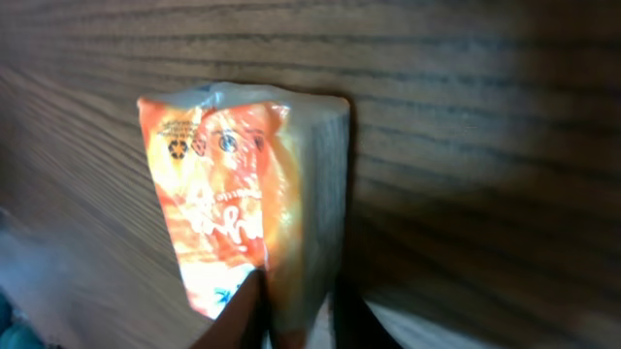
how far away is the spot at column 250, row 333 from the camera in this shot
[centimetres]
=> Roughly 6.3cm from the viewpoint.
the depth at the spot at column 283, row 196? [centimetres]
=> Somewhere near 6.6cm.
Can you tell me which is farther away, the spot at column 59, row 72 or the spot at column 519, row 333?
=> the spot at column 59, row 72
